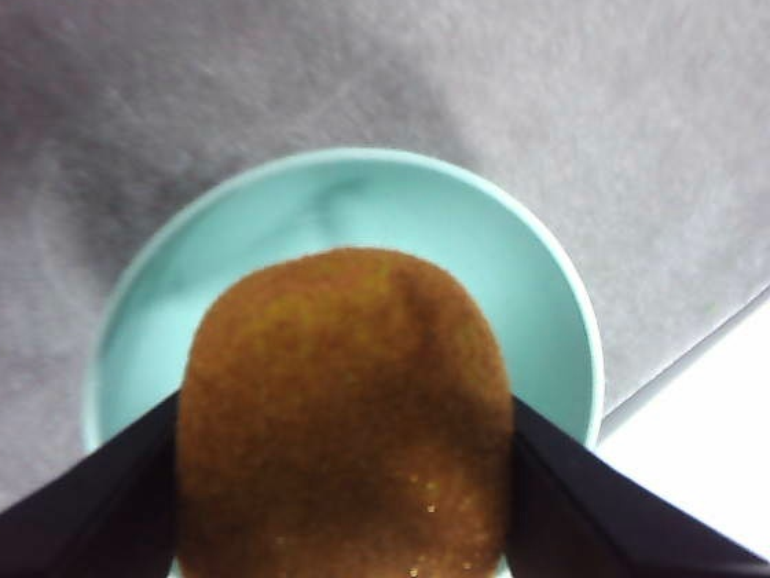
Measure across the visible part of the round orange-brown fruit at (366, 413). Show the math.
True size: about 4.8 cm
Opposite edges: (179, 413), (512, 413)
Size in pixels = 512 - 179 = 333 px
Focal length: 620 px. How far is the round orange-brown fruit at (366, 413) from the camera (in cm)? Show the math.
Depth = focal length * true size / size in pixels = 620 * 4.8 / 333 = 8.9 cm
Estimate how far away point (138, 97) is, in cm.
18.4
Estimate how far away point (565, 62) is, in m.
0.20
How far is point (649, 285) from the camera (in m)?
0.22
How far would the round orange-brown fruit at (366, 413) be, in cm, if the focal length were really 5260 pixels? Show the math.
Depth = focal length * true size / size in pixels = 5260 * 4.8 / 333 = 75.8 cm
